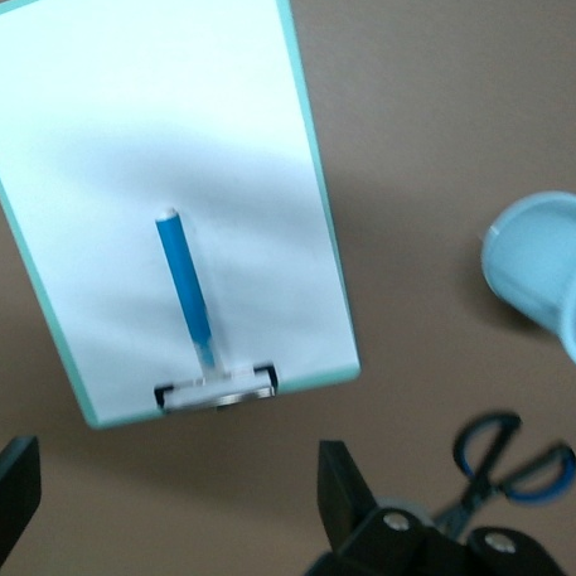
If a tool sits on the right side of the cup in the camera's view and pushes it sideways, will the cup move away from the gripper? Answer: No
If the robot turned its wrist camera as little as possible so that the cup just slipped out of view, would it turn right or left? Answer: Left
